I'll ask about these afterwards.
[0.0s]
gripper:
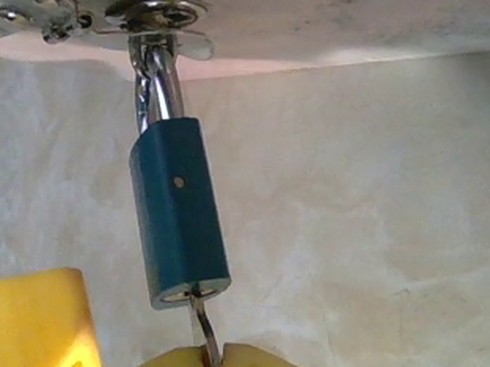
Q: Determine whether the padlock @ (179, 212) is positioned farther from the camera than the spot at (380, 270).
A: No.
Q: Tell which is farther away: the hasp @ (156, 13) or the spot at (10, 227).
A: spot at (10, 227)
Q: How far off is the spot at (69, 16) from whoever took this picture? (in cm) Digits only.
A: 9
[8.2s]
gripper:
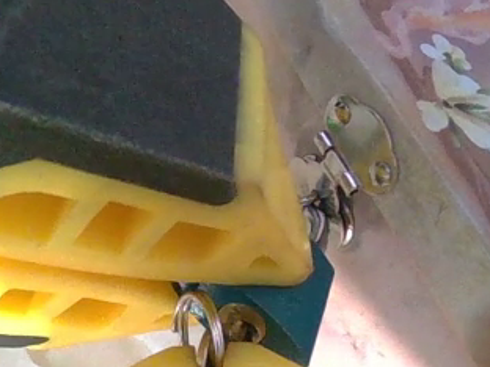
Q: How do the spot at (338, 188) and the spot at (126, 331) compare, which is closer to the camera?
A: spot at (126, 331)
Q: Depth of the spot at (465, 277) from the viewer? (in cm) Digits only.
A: 12
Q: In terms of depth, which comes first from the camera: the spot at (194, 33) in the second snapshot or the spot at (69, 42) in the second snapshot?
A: spot at (69, 42) in the second snapshot
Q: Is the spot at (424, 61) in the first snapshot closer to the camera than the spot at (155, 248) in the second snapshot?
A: No.
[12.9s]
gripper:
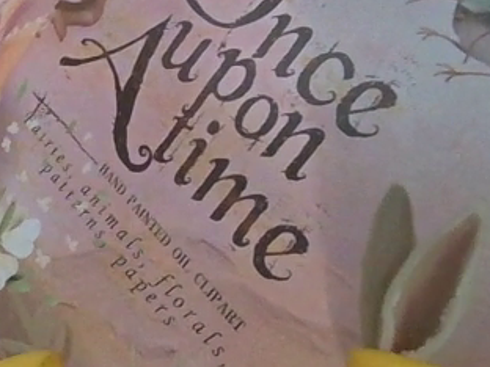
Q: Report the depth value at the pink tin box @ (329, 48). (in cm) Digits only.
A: 11
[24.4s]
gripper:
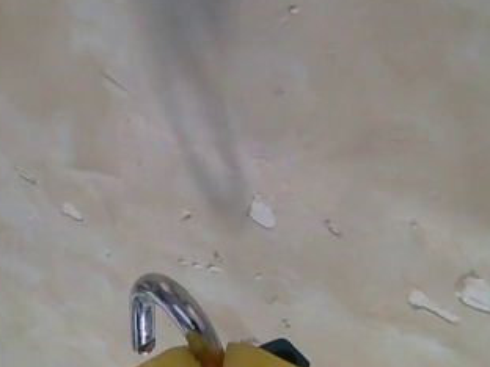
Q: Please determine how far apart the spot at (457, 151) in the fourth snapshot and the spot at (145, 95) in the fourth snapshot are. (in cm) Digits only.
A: 7
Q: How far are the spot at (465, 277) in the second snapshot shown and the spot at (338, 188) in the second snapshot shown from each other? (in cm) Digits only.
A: 3
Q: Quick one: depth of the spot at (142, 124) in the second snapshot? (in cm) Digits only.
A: 6
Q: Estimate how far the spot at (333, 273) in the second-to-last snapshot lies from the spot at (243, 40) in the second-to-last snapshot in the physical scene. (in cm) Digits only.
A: 5
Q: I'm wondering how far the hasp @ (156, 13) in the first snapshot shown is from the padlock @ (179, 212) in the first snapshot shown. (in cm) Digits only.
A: 3
